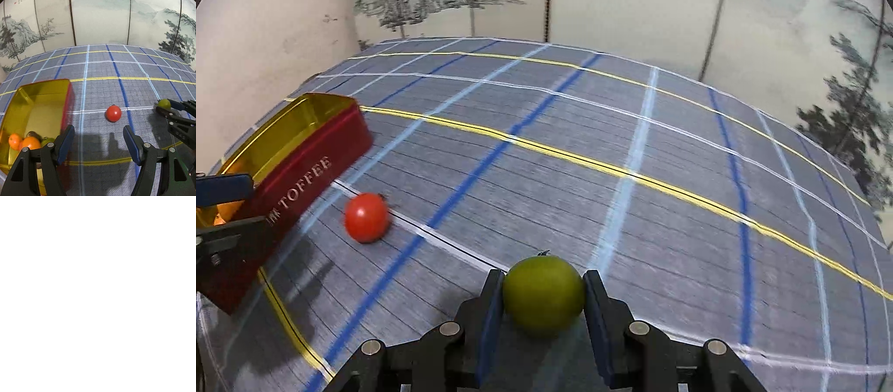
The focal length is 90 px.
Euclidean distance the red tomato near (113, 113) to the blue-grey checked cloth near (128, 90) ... 9.9 cm
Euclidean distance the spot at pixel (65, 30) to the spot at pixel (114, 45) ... 55.3 cm
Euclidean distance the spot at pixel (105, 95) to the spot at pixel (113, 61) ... 18.2 cm
